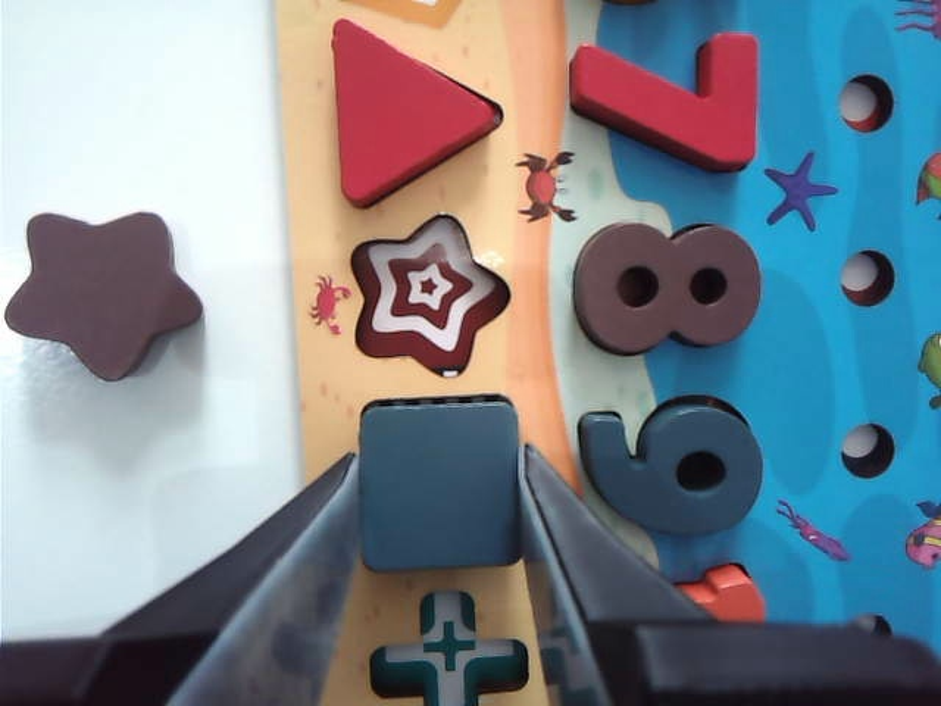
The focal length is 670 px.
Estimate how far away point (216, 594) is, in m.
0.069
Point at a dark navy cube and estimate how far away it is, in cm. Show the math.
Position in the image: (438, 491)
Opposite edges: (438, 401), (440, 567)
Size in pixels = √((440 − 438)² + (567 − 401)²) = 166 px
Physical size ≈ 2.7 cm
Depth = focal length × physical size ÷ size in pixels = 670 × 2.7 ÷ 166 = 10.9 cm
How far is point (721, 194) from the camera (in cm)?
15.7
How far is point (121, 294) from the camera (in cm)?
13.1
